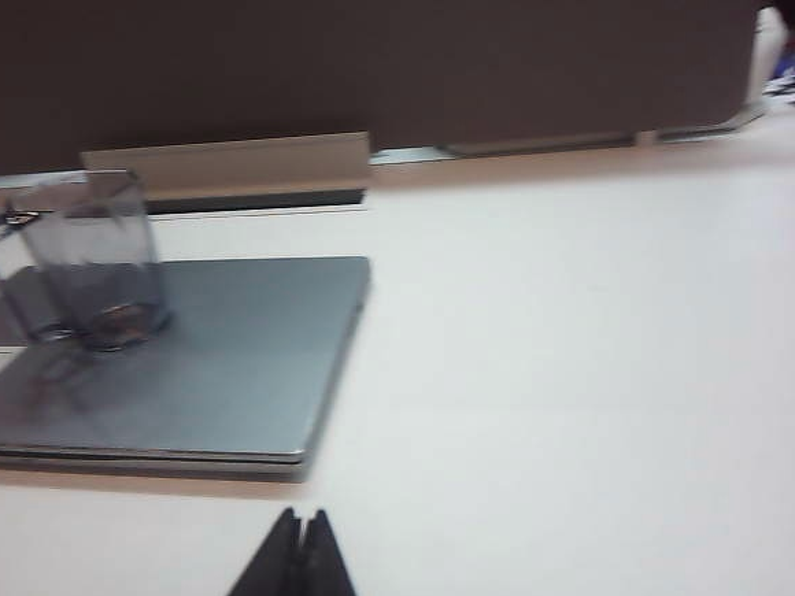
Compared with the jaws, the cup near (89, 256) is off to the left.
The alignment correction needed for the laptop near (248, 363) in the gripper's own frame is 0.068 metres to the left and 0.159 metres down.
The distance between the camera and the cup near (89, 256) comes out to 0.388 metres.
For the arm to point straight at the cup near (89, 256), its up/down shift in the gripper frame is 0.102 metres down.
